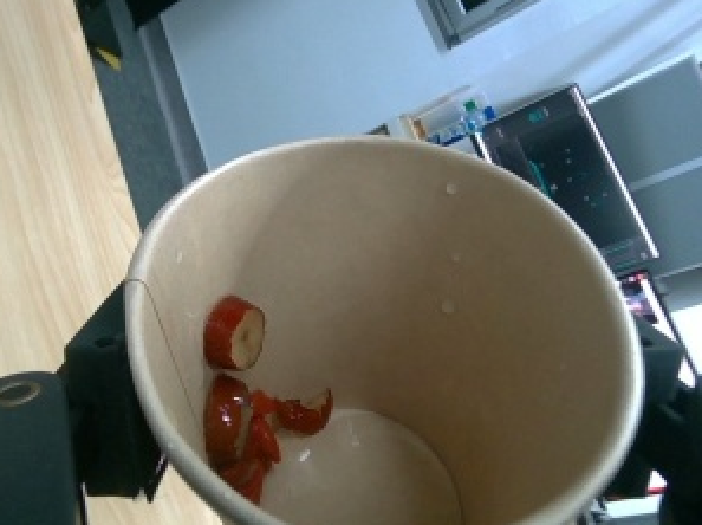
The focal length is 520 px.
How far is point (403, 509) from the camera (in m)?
0.119
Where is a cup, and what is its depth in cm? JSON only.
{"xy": [395, 327], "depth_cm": 13.1}
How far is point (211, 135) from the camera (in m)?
1.702
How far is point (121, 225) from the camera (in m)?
0.477
